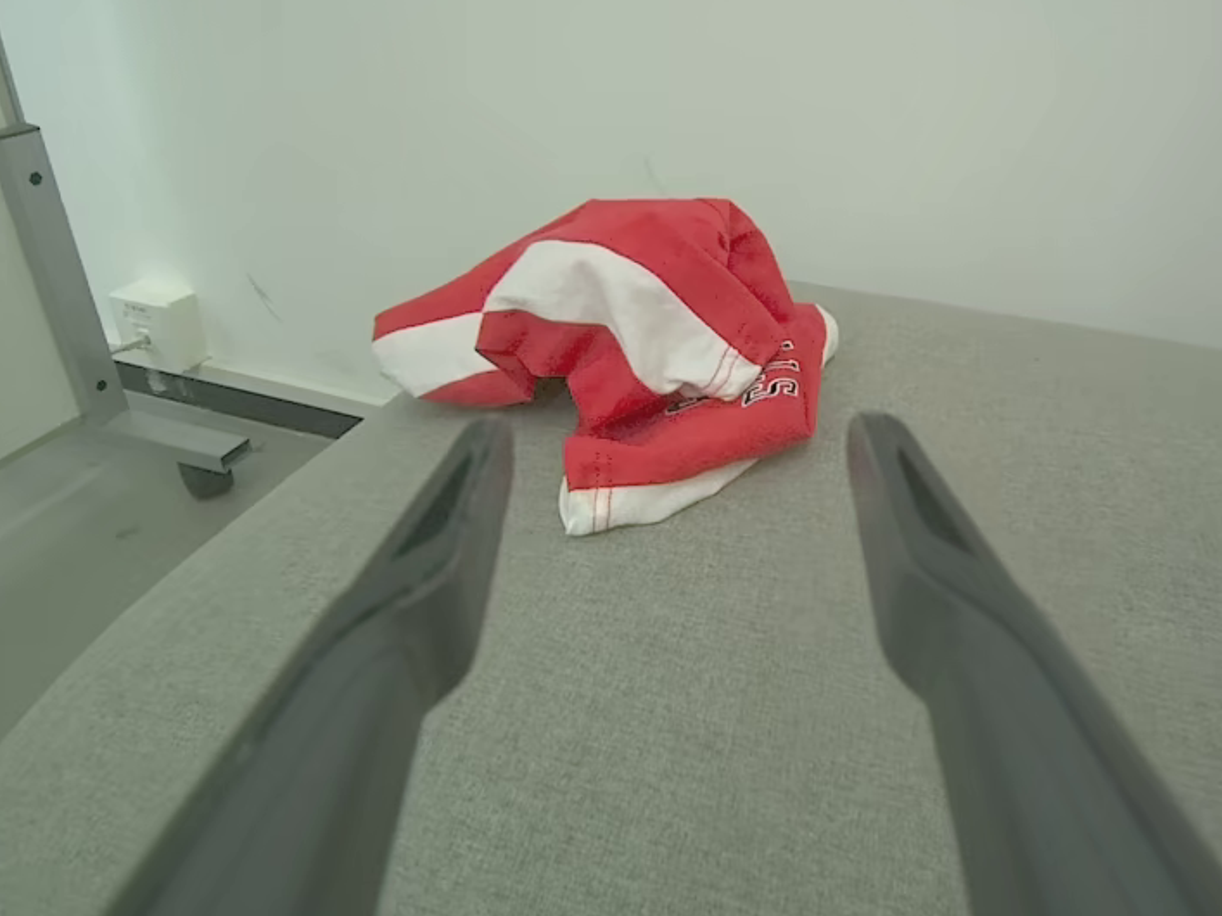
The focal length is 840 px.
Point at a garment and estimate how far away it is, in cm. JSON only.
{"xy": [635, 339], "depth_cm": 33.5}
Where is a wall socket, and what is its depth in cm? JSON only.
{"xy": [154, 322], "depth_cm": 92.4}
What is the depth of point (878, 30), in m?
0.62
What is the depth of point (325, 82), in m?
0.78
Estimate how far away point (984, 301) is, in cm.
67.6
